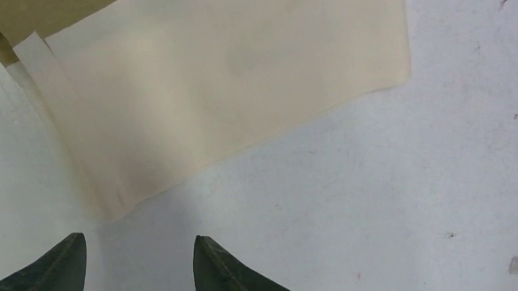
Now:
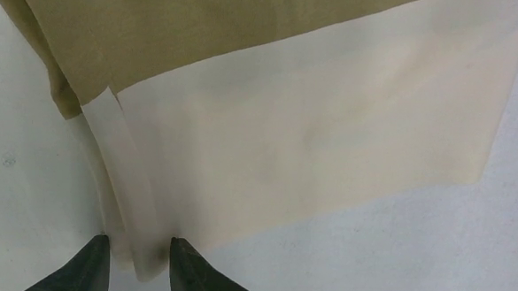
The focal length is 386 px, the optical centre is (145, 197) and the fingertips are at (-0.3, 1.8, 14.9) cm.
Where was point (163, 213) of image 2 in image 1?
[115, 154]
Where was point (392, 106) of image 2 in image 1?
[301, 18]
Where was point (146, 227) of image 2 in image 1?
[103, 171]
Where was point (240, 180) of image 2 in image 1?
[181, 113]
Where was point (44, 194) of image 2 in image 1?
[7, 150]
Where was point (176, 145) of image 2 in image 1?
[112, 84]
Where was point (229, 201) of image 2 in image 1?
[177, 135]
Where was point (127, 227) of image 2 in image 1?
[84, 171]
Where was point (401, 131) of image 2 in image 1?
[318, 41]
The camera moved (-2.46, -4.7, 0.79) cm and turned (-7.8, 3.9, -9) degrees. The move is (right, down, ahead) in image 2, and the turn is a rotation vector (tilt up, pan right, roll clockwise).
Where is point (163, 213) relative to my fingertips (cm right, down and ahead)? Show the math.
Same point in image 1: (115, 154)
Lens distortion: small
Corrected for the turn = (115, 154) rotated by (7.8, -3.9, 9) degrees = (99, 93)
Disparity in y = 93 − 213 = -120 px
Pixels from centre = 93 − 197 = -104 px
Depth = (focal length × move down − pixels from centre × move ahead) / disparity = (386 × (-4.7) − (-104) × 0.79) / (-120) = (-1814.2 − (-82.16)) / (-120) = -1732.04 / (-120) = 14.4 cm
Right of the camera = (x − centre x) × depth / focal length = (163 − 145) × 14.4 / 386 = 0.7 cm
Down from the camera = (y − centre y) × depth / focal length = (213 − 197) × 14.4 / 386 = 0.6 cm
Offset = (right, down, depth) − fingertips = (0.7, 0.6, 14.4) − (-0.3, 1.8, 14.9) = (1.0, -1.2, -0.5) cm
Is that point where the fingertips would close? maybe
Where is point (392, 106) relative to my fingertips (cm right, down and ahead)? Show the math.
Same point in image 1: (301, 18)
Lens distortion: small
Corrected for the turn = (301, 18) rotated by (7.8, -3.9, 9) degrees = (312, -17)
Disparity in y = -17 − 106 = -123 px
Pixels from centre = -17 − 197 = -214 px
Depth = (focal length × move down − pixels from centre × move ahead) / disparity = (386 × (-4.7) − (-214) × 0.79) / (-123) = (-1814.2 − (-169.06)) / (-123) = -1645.14 / (-123) = 13.4 cm
Right of the camera = (x − centre x) × depth / focal length = (392 − 145) × 13.4 / 386 = 8.6 cm
Down from the camera = (y − centre y) × depth / focal length = (106 − 197) × 13.4 / 386 = -3.2 cm
Offset = (right, down, depth) − fingertips = (8.6, -3.2, 13.4) − (-0.3, 1.8, 14.9) = (8.9, -5.0, -1.5) cm
Is that point where the fingertips would close? no
